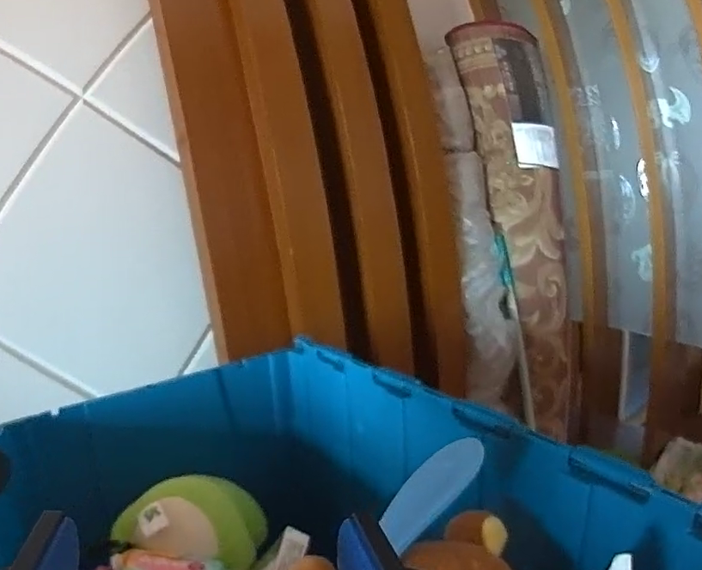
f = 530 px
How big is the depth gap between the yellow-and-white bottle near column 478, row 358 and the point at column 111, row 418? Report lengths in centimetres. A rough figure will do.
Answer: No yellow-and-white bottle in view, so I can't say.
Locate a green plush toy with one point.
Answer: column 193, row 522
